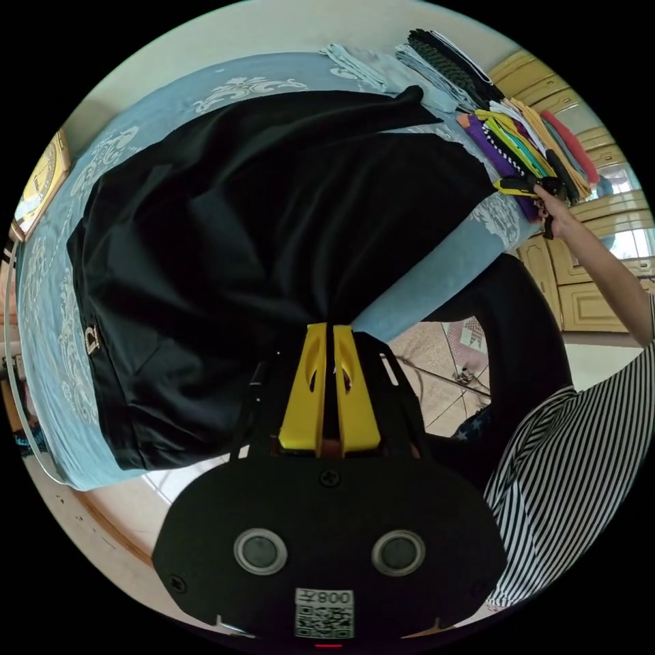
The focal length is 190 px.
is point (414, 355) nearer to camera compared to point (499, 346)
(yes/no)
no

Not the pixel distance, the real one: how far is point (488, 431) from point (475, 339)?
about 1.147 m

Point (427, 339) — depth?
about 1.121 m

